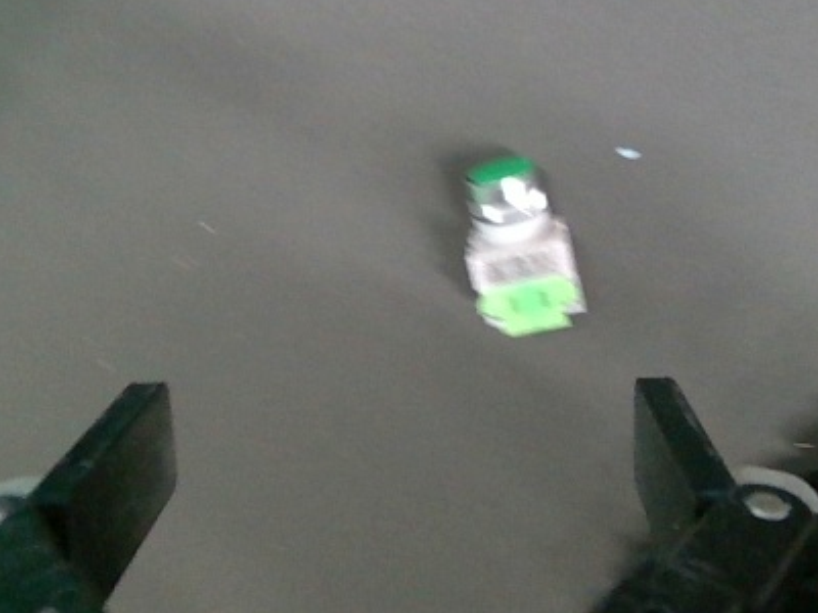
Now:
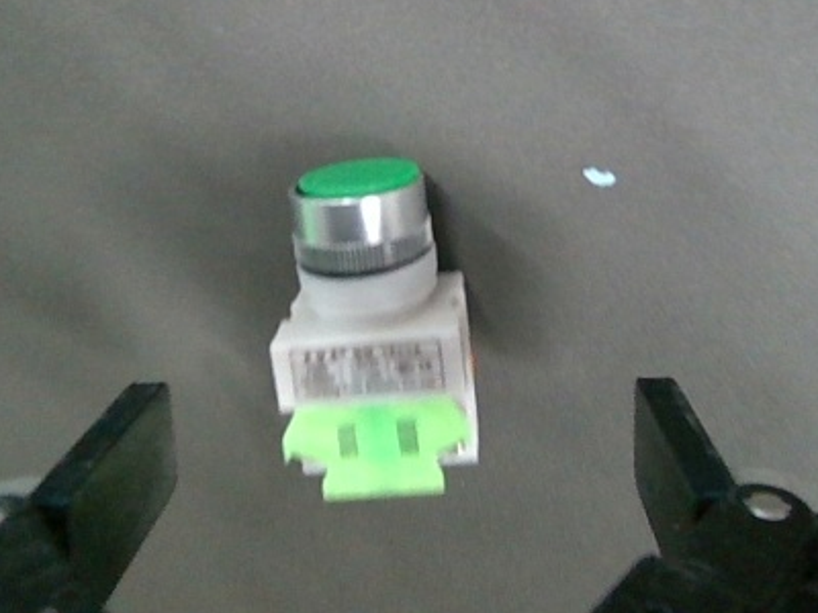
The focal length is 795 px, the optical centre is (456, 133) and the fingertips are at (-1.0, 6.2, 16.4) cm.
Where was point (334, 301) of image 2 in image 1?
[497, 236]
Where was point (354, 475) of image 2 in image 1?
[520, 322]
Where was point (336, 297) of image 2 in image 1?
[498, 234]
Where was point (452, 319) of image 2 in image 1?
[562, 239]
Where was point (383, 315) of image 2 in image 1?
[525, 241]
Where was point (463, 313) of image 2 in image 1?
[568, 236]
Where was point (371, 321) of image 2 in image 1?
[518, 244]
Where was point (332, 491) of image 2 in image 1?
[510, 331]
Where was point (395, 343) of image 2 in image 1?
[533, 253]
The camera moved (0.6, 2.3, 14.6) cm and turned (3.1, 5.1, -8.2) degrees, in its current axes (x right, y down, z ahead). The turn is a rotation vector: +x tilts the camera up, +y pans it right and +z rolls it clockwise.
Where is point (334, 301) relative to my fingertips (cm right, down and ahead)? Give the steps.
Match in image 1: (497, 236)
Lens distortion: small
Without the rotation = (497, 236) rotated by (-3.1, -5.1, 8.2) degrees = (408, 280)
Disparity in x = 408 - 334 = 74 px
Pixels from centre = 408 - 456 = -48 px
Depth = (focal length * move right - pixels from centre * move ahead) / disparity = (795 * 0.6 - (-48) * 14.6) / 74 = (477 - (-700.8)) / 74 = 1177.8 / 74 = 15.9 cm
Right of the camera = (x - centre x) * depth / focal length = (334 - 456) * 15.9 / 795 = -2.4 cm
Down from the camera = (y - centre y) * depth / focal length = (301 - 133) * 15.9 / 795 = 3.4 cm
From the fingertips = (right, down, depth) - fingertips = (-2.4, 3.4, 15.9) - (-1.0, 6.2, 16.4) = (-1.4, -2.8, -0.5) cm
Would closing now pinch that exact spot? no
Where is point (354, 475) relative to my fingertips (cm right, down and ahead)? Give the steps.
Match in image 1: (520, 322)
Lens distortion: small
Without the rotation = (520, 322) rotated by (-3.1, -5.1, 8.2) degrees = (419, 370)
Disparity in y = 370 - 475 = -105 px
Pixels from centre = 370 - 133 = 237 px
Depth = (focal length * move down - pixels from centre * move ahead) / disparity = (795 * 2.3 - 237 * 14.6) / (-105) = (1828.5 - 3460.2) / (-105) = -1631.7 / (-105) = 15.5 cm
Right of the camera = (x - centre x) * depth / focal length = (354 - 456) * 15.5 / 795 = -2.0 cm
Down from the camera = (y - centre y) * depth / focal length = (475 - 133) * 15.5 / 795 = 6.7 cm
From the fingertips = (right, down, depth) - fingertips = (-2.0, 6.7, 15.5) - (-1.0, 6.2, 16.4) = (-1.0, 0.5, -0.9) cm
Would closing now pinch that exact spot? yes
